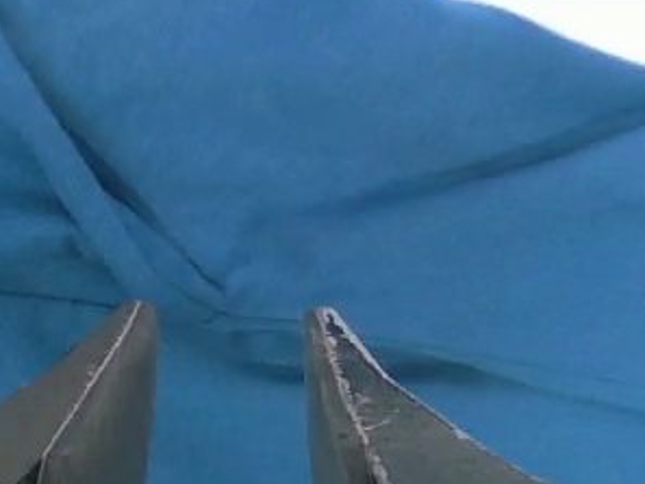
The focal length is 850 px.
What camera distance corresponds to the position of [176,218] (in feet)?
0.665

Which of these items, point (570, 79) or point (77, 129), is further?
point (570, 79)

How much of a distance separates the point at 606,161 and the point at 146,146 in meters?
0.120

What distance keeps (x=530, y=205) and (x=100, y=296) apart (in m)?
0.111

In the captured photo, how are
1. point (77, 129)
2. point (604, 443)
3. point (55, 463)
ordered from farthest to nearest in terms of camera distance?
1. point (604, 443)
2. point (77, 129)
3. point (55, 463)

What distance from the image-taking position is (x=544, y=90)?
0.215 metres

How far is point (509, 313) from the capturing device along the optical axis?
225 mm

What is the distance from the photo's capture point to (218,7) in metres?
0.192

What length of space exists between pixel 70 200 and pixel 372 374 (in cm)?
10.6

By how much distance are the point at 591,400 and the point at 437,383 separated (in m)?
0.044

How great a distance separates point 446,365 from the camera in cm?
22.7

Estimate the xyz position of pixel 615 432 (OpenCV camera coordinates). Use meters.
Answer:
(0.080, 0.052, 0.239)

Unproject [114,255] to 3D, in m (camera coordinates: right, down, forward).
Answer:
(-0.049, 0.003, 0.197)

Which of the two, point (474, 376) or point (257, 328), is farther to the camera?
point (474, 376)

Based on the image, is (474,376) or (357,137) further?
(474,376)

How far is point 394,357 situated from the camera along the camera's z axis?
0.714 ft

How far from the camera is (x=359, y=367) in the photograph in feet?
0.373

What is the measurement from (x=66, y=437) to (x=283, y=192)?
0.123 m

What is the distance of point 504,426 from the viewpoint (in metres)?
0.233

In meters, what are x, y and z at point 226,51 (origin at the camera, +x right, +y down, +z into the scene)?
(-0.022, -0.045, 0.195)

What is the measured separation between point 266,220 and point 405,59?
0.051 metres

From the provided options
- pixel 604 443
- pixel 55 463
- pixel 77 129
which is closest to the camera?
pixel 55 463

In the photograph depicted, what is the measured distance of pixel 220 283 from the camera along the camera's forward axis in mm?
208
